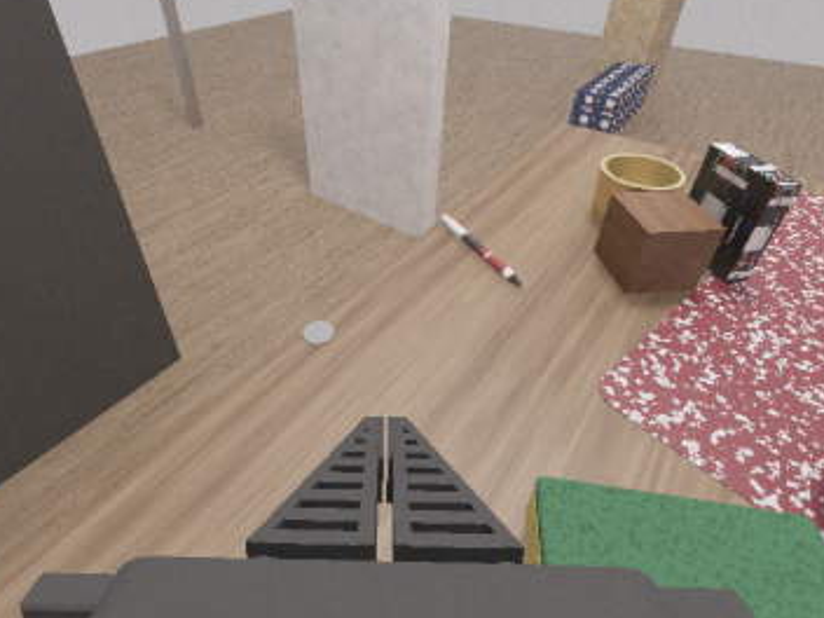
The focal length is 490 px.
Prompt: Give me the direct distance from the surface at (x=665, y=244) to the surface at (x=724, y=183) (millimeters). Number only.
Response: 71

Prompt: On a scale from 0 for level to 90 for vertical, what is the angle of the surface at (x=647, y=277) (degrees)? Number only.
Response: 90

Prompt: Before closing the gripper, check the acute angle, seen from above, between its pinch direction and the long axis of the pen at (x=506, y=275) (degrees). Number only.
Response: 62

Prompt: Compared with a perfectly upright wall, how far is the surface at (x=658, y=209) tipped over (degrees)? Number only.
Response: 90

